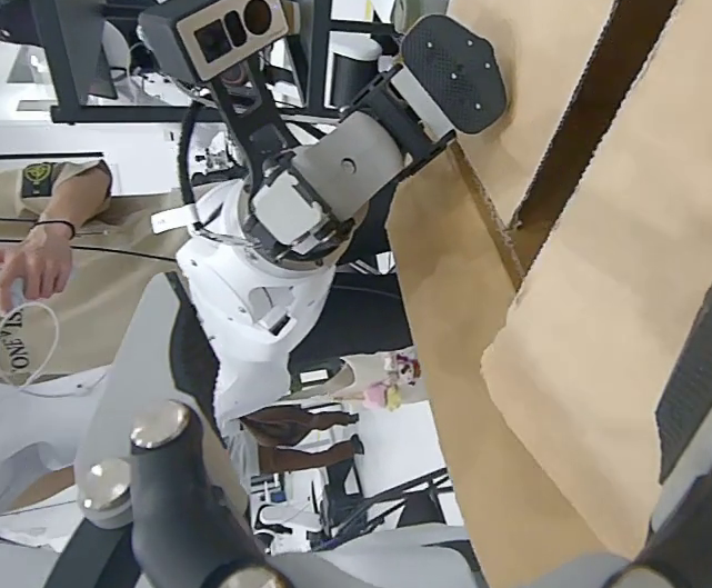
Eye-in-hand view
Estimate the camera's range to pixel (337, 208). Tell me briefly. Maybe 27.7 centimeters.
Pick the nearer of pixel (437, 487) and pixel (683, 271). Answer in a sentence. Pixel (683, 271) is nearer.
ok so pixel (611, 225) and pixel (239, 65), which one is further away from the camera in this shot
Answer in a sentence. Pixel (239, 65) is more distant.
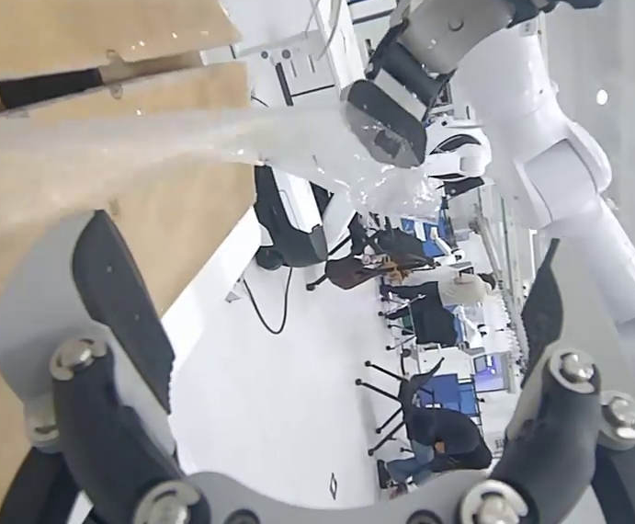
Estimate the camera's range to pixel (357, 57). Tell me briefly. Maybe 207.9 centimeters.
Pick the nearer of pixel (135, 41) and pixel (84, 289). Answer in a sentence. Pixel (84, 289) is nearer.
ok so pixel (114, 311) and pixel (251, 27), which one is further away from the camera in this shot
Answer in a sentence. Pixel (251, 27) is more distant.
